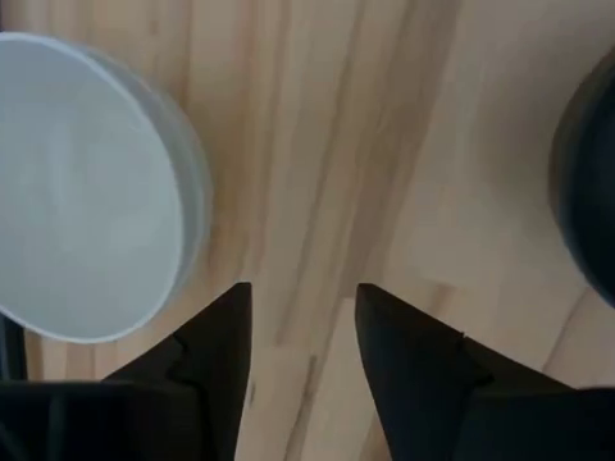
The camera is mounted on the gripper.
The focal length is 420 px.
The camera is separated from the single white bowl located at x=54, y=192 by 24 centimeters.
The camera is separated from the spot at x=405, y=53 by 23 centimeters.
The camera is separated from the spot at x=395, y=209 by 25 centimeters.
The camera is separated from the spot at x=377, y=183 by 25 centimeters.
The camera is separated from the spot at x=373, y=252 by 26 centimeters.
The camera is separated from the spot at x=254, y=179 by 26 centimeters.
